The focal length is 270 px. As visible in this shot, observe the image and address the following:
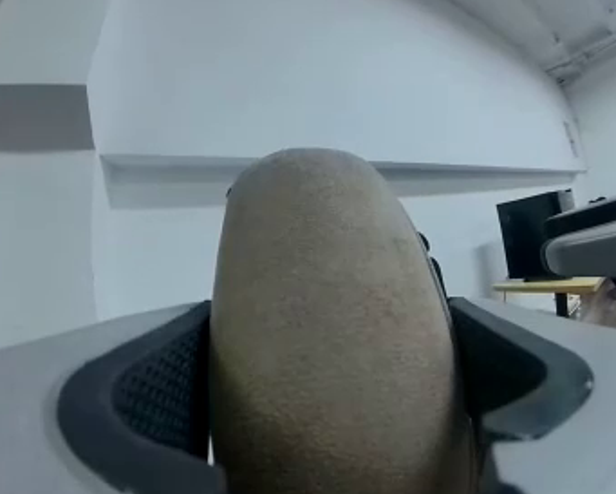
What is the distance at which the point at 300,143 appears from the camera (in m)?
1.024

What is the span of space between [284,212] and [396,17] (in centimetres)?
204.1

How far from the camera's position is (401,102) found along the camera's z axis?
1278 millimetres

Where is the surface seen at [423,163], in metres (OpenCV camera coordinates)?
(0.615, -0.421, 1.317)

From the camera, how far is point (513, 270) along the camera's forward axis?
1.444 meters

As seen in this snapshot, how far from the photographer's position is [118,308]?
89.7 cm

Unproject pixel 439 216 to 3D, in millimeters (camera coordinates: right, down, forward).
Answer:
(813, -162, 1576)

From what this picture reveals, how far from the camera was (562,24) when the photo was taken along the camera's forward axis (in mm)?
1777

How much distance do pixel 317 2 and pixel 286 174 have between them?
161.0 cm

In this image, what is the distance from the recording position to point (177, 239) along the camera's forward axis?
99.6 centimetres

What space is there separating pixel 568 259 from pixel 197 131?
3.297ft

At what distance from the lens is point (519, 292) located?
4.460 feet

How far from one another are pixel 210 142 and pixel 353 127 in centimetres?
63.1

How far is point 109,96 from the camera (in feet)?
2.409

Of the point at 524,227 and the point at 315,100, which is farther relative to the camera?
the point at 524,227

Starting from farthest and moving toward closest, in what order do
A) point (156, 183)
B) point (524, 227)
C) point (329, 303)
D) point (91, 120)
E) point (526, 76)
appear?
point (526, 76)
point (524, 227)
point (156, 183)
point (91, 120)
point (329, 303)

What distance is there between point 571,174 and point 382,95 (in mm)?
3646

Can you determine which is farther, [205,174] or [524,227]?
[524,227]

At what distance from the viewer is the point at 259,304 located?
0.257 feet

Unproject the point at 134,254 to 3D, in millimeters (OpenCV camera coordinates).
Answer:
(-622, 52, 932)

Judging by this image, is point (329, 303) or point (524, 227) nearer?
point (329, 303)

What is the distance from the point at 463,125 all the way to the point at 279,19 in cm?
133.9

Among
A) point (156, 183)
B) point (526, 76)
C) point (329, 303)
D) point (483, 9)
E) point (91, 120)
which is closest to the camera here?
point (329, 303)
